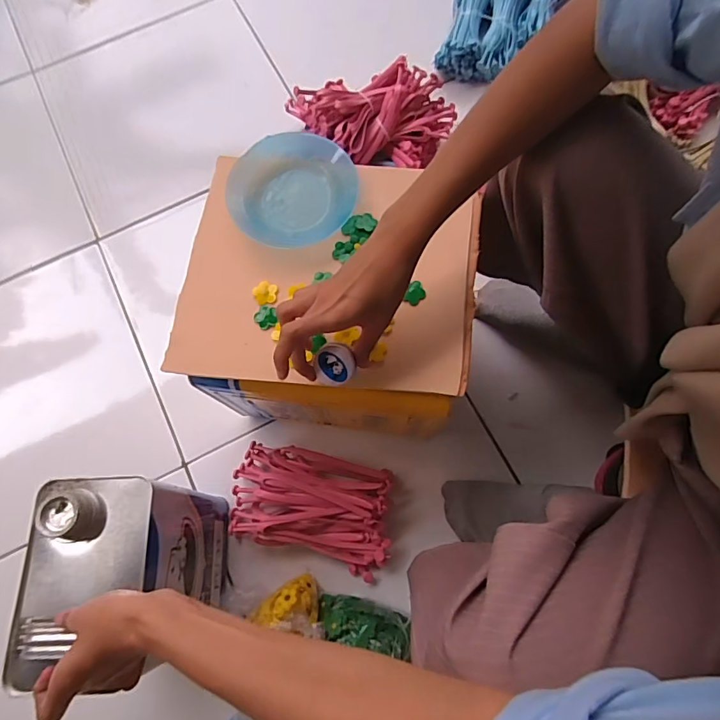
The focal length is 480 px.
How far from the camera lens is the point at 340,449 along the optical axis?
2.171 feet

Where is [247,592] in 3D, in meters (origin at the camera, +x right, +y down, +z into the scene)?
(-0.138, 0.286, 0.587)

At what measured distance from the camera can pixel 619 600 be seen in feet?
1.040

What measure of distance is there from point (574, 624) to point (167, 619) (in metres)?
0.262

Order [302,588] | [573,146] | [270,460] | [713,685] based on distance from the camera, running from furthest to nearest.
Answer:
1. [270,460]
2. [302,588]
3. [573,146]
4. [713,685]

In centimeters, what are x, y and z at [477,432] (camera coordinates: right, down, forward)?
(16.1, 9.9, 65.0)

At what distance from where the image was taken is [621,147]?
342mm

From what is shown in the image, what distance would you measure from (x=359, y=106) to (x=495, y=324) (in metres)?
0.376

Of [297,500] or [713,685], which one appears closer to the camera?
[713,685]

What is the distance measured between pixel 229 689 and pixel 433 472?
0.404 m

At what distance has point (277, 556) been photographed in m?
0.618

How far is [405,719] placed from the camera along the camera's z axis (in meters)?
0.248

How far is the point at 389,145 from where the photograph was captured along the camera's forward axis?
2.405 feet

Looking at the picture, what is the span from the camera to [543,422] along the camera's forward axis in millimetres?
652

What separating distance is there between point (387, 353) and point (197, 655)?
0.898 ft

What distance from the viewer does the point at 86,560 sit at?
1.342 feet

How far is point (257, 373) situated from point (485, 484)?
351 mm

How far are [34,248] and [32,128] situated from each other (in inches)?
11.60

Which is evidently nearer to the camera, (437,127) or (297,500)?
(297,500)

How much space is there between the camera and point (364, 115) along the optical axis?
70.6cm

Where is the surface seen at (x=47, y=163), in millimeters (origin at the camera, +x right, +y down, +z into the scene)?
(-691, -435, 1054)

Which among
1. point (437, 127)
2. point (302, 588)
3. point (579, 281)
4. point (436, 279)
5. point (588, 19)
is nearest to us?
point (588, 19)

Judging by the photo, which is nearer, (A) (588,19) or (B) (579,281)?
(A) (588,19)
